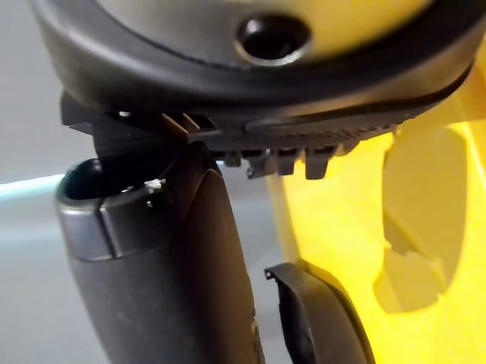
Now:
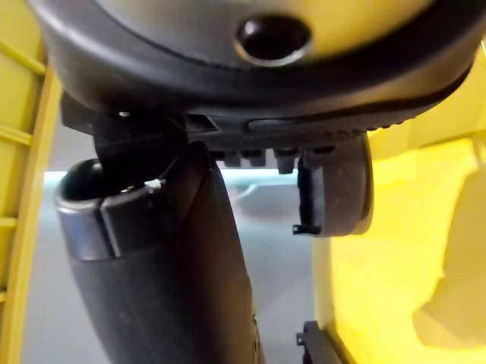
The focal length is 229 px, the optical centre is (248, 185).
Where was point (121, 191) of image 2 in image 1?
on the gripper
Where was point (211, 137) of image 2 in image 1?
on the gripper
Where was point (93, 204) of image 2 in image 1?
on the gripper
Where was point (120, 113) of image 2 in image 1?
on the gripper
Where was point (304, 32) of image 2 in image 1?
on the gripper
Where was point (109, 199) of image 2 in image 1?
on the gripper
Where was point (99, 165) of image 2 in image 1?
on the gripper
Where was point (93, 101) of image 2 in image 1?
on the gripper
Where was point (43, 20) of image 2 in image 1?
on the gripper
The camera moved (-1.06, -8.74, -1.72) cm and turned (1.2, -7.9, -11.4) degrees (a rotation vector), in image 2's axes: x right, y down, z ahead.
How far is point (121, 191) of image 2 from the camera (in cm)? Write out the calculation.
Same point in image 1: it moves with the camera, so can't triangulate
Depth by eye ~ 5.2 cm
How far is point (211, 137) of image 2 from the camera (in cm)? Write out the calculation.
Same point in image 1: it moves with the camera, so can't triangulate
Depth by eye ~ 8.0 cm
